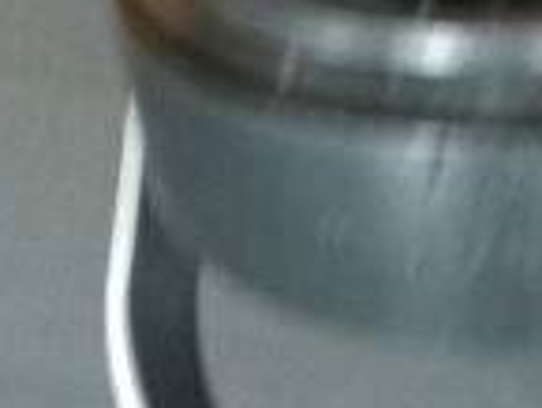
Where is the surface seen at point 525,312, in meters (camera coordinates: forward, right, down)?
(0.126, 0.028, 0.012)

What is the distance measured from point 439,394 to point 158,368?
0.235 meters

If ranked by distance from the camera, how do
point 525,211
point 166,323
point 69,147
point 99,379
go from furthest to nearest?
point 69,147 → point 99,379 → point 166,323 → point 525,211

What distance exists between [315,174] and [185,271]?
0.077 m

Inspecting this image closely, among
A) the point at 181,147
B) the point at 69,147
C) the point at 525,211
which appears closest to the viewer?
the point at 525,211

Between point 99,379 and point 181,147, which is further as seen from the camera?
point 99,379

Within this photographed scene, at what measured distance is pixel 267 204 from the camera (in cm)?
13.3

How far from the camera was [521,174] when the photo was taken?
4.58 inches

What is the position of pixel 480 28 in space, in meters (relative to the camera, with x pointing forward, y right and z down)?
(0.117, 0.022, -0.018)

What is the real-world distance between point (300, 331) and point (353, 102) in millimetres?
318

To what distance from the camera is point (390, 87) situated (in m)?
0.122

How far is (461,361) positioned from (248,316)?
8.6cm

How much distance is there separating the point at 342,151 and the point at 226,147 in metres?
0.017

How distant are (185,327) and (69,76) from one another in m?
0.326

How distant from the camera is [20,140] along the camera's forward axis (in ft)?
1.617

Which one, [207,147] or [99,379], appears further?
[99,379]

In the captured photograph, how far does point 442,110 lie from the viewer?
11.8cm

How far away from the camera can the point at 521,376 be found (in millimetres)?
401

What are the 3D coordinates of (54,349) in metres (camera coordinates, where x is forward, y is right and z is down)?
(0.447, -0.083, 0.056)

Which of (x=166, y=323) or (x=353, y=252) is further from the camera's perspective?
(x=166, y=323)

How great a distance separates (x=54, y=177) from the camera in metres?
0.482

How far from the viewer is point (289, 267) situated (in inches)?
5.34

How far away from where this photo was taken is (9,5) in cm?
52.9
